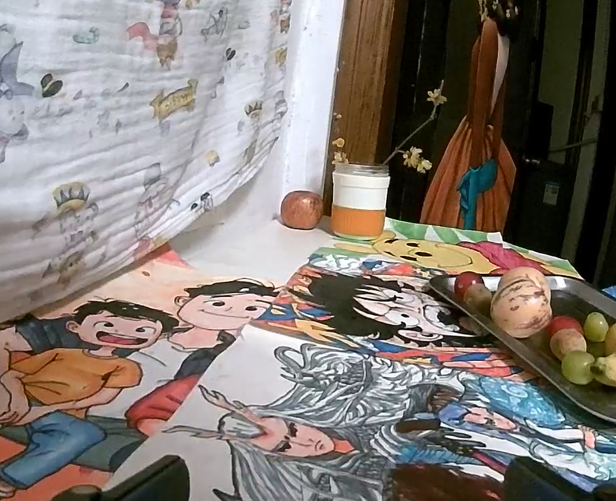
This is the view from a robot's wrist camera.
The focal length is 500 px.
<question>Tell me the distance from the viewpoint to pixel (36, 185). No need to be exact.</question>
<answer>The camera is 10 inches from pixel (36, 185).</answer>
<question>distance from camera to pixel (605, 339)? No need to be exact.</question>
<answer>About 14 inches.</answer>
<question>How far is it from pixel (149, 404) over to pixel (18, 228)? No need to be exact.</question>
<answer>Roughly 5 inches.</answer>
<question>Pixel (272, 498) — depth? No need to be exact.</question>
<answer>Roughly 7 inches.</answer>
